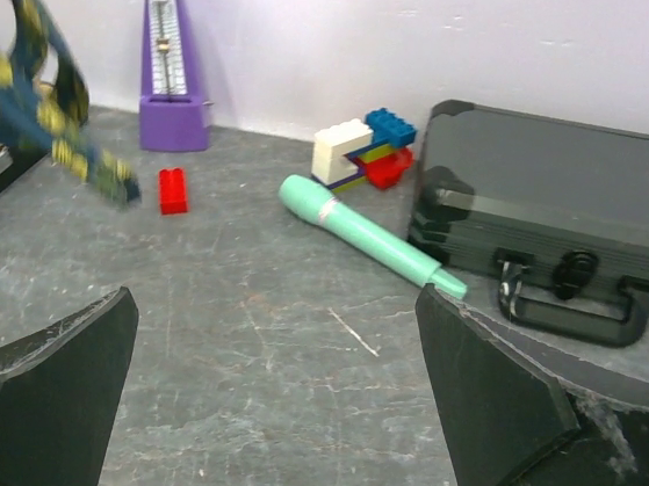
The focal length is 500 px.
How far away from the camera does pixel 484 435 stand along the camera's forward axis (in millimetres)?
105

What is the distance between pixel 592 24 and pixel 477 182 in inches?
9.36

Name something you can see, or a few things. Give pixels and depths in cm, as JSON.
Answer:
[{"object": "red block", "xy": [172, 190], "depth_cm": 58.7}]

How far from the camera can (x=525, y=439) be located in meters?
0.089

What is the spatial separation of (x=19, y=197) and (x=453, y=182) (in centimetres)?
50.5

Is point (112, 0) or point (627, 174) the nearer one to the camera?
point (627, 174)

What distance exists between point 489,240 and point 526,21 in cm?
26.5

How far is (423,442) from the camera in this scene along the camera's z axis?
0.421 meters

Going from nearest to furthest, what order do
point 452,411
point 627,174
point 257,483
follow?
point 452,411 → point 257,483 → point 627,174

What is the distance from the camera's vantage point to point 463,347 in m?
0.116

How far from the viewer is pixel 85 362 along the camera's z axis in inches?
4.19

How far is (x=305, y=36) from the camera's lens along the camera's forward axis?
0.642m

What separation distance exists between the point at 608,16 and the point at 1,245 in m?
0.711

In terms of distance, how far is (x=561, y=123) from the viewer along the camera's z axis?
2.019 ft

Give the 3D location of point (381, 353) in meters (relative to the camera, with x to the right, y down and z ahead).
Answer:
(0.052, 0.103, 0.478)

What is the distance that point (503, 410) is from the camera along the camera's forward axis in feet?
0.319

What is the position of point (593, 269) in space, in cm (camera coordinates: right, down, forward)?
(25.9, 2.6, 50.8)

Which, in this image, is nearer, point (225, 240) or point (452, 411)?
point (452, 411)
